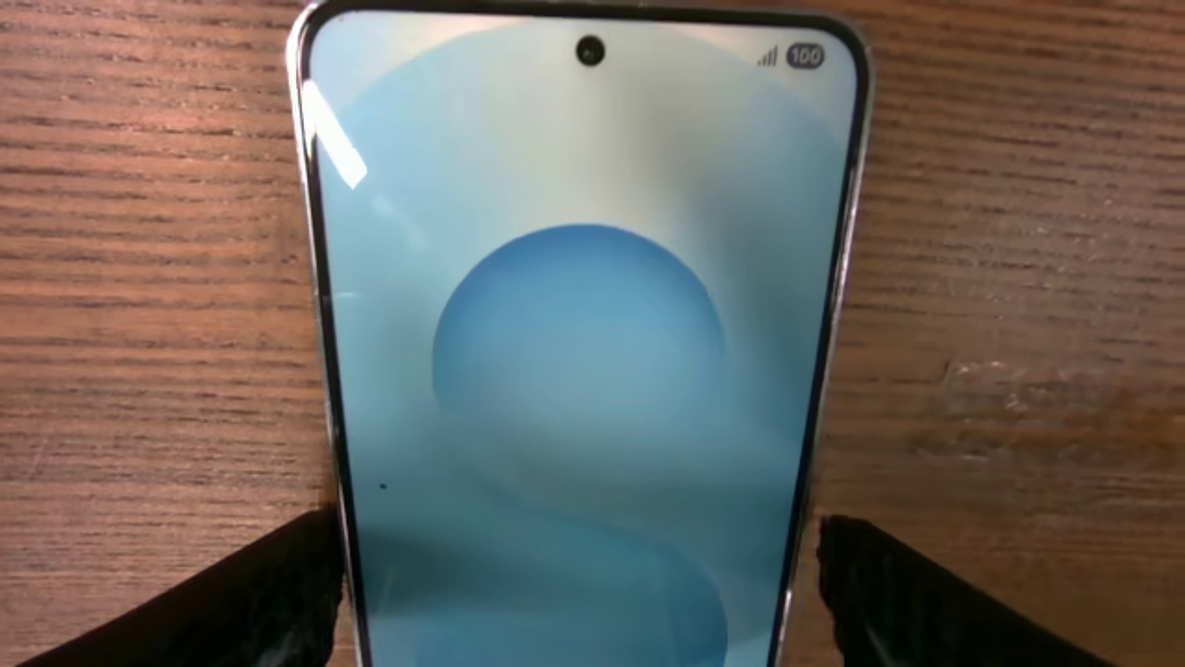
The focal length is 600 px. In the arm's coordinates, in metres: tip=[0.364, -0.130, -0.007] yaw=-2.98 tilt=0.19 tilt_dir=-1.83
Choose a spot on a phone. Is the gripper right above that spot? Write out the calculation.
Phone: pixel (582, 160)
Spot straight below the gripper: (587, 544)
Offset right in the image ≈ -0.002 m
Offset up in the image ≈ 0.059 m
Image right, in the arm's axes = (cos(yaw), sin(yaw)) = (cos(-2.98), sin(-2.98)) = (-0.987, -0.161)
Image up, in the arm's axes = (-sin(yaw), cos(yaw)) = (0.161, -0.987)
Move = offset right × image right + offset up × image up = -0.002 × (-0.987, -0.161) + 0.059 × (0.161, -0.987) = (0.011, -0.058) m
New position = tip + move = (0.364, -0.130) + (0.011, -0.058) = (0.375, -0.188) m
Distance to move = √(0.011² + (-0.058)²) = 0.059 m
Lined up (within 0.02 m)? 0.059 ≥ 0.02, so no
